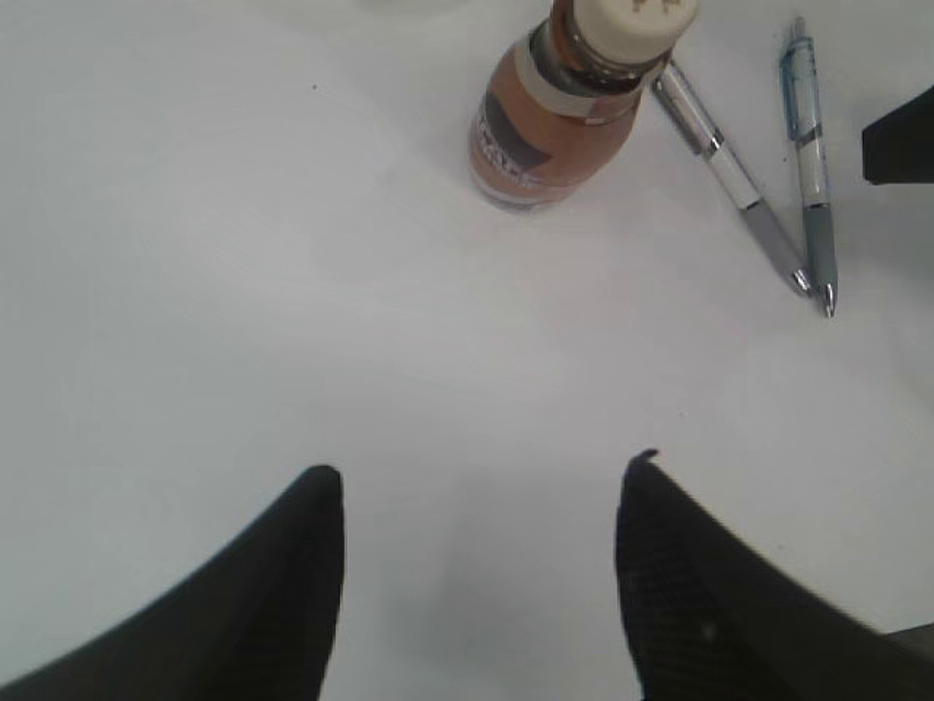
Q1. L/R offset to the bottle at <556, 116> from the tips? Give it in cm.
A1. 2.6 cm to the right or so.

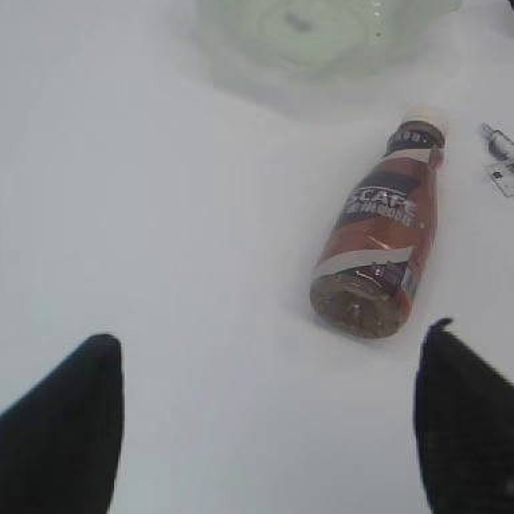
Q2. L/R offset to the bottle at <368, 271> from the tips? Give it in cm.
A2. 5.5 cm to the right or so.

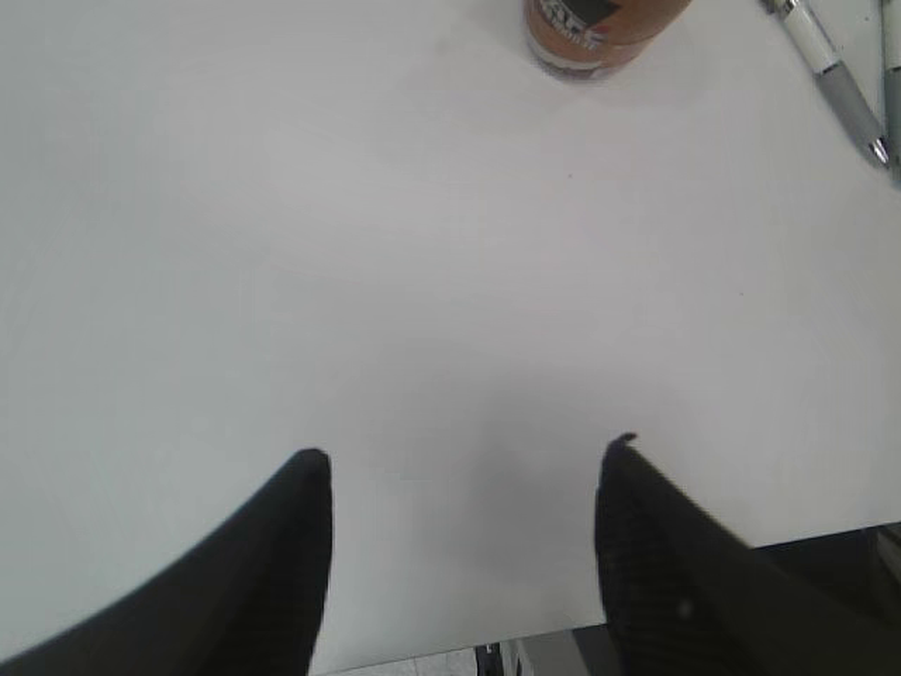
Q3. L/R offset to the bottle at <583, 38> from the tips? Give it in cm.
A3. 4.7 cm to the right or so.

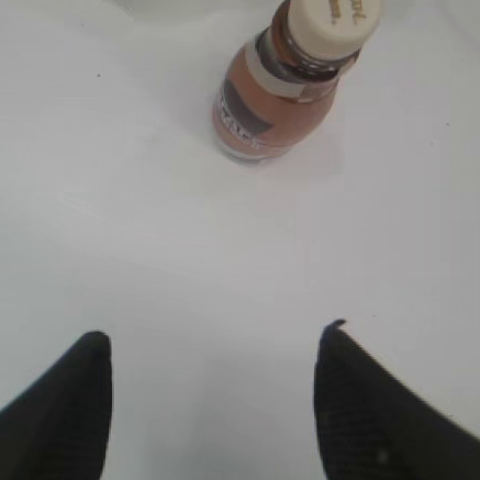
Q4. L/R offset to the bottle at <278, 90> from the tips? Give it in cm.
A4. 3.0 cm to the right or so.

